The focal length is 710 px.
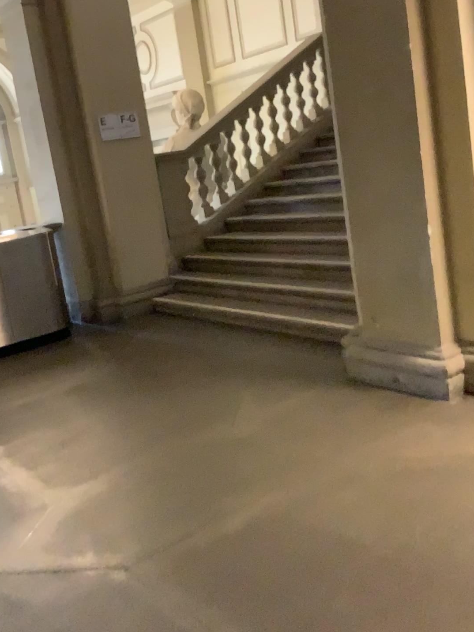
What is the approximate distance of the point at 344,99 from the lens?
12.4ft

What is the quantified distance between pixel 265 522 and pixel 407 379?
1.44 meters

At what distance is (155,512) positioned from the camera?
2971 millimetres

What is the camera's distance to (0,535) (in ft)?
9.74

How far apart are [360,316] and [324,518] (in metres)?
1.66

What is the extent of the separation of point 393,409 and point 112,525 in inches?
61.7

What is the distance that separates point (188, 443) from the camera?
363cm

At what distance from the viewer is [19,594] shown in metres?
2.53

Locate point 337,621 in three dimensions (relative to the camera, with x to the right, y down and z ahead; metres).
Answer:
(0.30, 0.90, 2.16)

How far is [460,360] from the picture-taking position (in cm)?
369

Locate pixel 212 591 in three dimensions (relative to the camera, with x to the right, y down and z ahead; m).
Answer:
(-0.08, 0.91, 2.38)

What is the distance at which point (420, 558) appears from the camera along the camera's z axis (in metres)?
2.40

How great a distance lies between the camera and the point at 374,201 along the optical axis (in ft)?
12.6

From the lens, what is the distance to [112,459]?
3.57 m

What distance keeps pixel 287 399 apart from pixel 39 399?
1.69m

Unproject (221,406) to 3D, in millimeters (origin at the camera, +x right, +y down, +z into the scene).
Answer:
(-87, 514, 4075)
